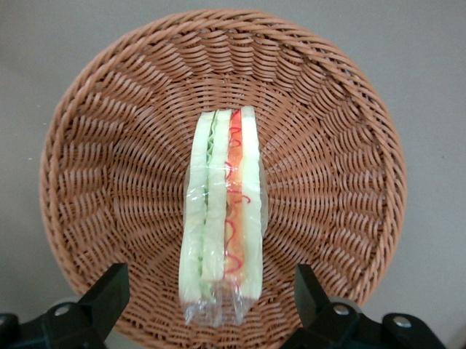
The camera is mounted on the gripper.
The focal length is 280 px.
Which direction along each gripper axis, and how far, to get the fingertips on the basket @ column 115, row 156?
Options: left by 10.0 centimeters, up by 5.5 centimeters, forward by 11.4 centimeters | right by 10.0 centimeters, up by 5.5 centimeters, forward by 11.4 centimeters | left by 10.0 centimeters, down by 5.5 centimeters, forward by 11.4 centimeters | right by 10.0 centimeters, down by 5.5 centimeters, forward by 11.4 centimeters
left by 10.0 centimeters, up by 5.5 centimeters, forward by 11.4 centimeters
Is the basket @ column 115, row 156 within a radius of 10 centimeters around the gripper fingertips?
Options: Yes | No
No
